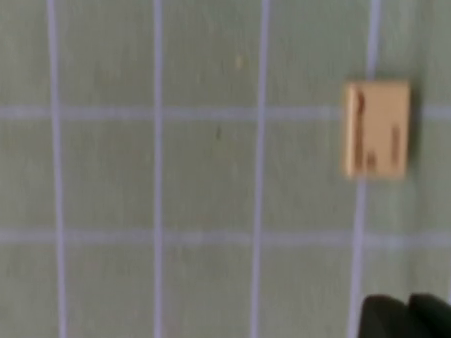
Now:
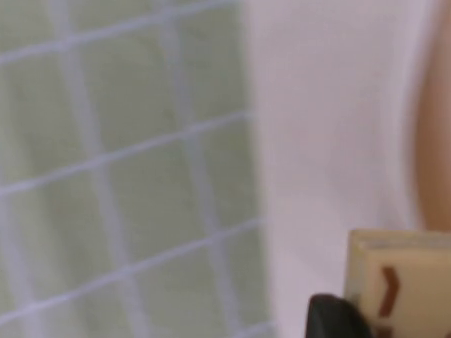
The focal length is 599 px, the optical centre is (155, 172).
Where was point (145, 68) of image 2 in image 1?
out of view
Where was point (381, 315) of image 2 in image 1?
moved
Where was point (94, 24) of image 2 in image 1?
out of view
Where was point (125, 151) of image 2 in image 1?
out of view
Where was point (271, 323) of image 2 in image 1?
out of view
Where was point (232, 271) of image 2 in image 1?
out of view
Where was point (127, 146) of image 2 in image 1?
out of view
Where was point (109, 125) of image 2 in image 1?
out of view
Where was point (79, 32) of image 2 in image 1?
out of view
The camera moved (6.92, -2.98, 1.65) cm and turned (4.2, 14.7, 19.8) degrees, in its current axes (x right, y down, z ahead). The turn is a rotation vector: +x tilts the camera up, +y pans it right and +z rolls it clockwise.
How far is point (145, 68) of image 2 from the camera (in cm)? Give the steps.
In image 1: out of view, so can't triangulate
Depth by eye ≈ 23.4 cm
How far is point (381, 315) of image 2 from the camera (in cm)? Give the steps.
In image 1: it moved, so can't triangulate
Depth by eye ≈ 10.5 cm
